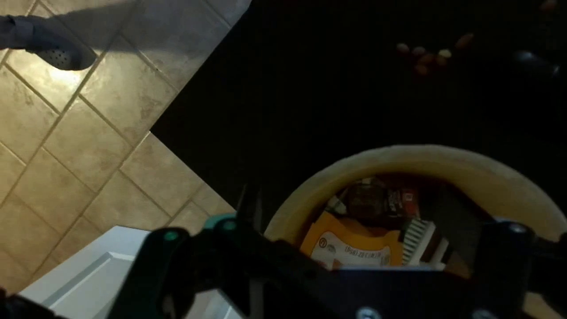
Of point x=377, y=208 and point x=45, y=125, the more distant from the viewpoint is point x=45, y=125.
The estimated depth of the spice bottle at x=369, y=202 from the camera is 39.4 centimeters.
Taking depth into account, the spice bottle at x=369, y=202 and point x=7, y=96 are 163.5 centimeters apart.
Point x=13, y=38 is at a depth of 116.9 centimeters.
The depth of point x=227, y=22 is 114.2 centimeters.
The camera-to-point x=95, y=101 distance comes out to 131.0 centimeters.
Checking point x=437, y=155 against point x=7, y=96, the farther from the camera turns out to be point x=7, y=96.
